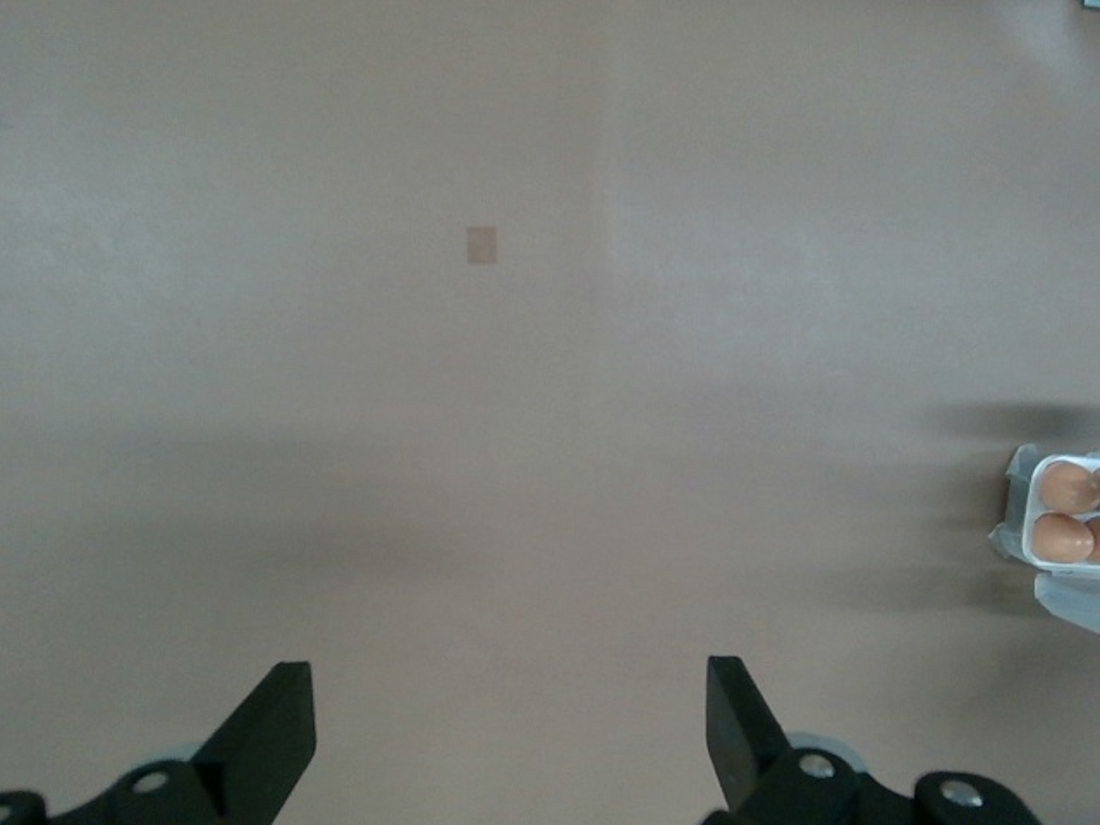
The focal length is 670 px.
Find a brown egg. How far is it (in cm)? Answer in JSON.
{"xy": [1063, 540], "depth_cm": 54.5}
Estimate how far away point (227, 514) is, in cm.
54.6
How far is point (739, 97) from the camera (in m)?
0.537
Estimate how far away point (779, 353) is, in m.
0.562
